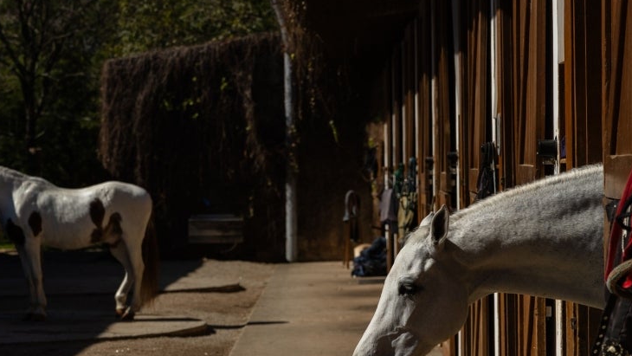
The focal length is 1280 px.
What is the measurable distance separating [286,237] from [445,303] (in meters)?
18.5

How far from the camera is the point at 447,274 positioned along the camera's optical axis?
4.15m

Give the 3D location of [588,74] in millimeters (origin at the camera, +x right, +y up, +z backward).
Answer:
(948, 362, -4483)

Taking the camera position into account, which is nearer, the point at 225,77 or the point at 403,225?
the point at 403,225

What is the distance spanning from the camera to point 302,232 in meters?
22.4

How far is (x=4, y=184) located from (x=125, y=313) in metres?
1.86

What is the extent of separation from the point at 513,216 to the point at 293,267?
17.6 m

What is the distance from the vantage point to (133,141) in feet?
75.2

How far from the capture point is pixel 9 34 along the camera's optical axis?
3592 cm

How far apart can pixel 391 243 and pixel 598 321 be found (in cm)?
1159

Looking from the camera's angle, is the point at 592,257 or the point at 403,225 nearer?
the point at 592,257

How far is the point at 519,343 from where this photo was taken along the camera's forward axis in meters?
6.16

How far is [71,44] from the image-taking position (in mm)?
35947

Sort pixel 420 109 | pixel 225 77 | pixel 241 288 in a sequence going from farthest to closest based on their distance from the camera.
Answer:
pixel 225 77 > pixel 241 288 > pixel 420 109

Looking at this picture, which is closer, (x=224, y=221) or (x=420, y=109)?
(x=420, y=109)

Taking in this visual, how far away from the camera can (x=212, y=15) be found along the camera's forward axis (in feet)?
109

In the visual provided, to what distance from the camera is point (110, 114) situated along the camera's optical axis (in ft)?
76.2

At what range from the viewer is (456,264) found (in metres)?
4.14

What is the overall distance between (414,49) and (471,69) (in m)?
5.33

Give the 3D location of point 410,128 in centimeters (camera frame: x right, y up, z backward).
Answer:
(106, 55, -1434)

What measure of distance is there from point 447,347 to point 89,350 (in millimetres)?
3379

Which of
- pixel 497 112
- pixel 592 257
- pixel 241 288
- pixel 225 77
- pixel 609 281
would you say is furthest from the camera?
pixel 225 77

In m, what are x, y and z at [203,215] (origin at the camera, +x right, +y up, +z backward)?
(-2.03, -0.67, -23.05)
